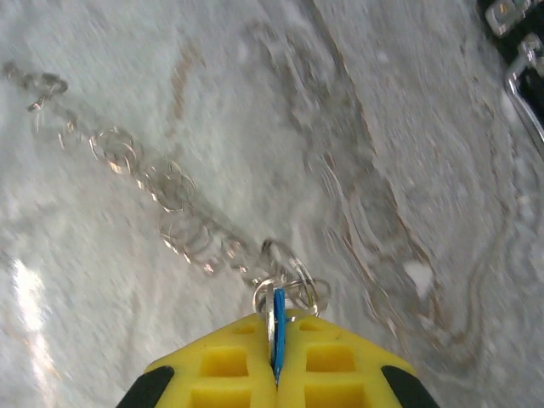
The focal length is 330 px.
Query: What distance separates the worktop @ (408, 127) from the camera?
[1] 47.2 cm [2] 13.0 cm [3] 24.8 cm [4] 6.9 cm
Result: 3
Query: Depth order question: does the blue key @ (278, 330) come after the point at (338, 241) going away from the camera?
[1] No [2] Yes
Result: 1
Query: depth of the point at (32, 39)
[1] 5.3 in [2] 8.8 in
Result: 2
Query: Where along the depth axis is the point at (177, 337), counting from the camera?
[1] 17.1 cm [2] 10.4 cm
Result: 1
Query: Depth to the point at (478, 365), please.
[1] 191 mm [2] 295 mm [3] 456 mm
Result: 1
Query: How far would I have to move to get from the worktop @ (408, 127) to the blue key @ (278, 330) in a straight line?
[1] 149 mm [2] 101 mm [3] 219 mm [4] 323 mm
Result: 3
